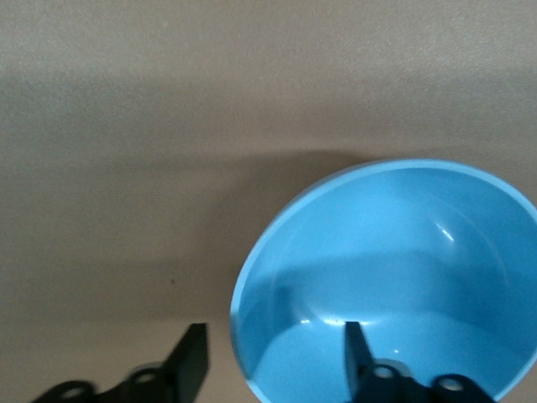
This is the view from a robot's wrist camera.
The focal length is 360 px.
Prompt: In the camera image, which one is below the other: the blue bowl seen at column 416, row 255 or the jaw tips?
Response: the jaw tips

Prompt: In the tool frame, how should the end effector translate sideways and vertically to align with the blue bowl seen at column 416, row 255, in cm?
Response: right by 7.2 cm; up by 3.3 cm

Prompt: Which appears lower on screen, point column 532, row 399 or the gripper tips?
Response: point column 532, row 399

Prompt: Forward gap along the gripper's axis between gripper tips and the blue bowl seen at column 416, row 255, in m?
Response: 0.028 m

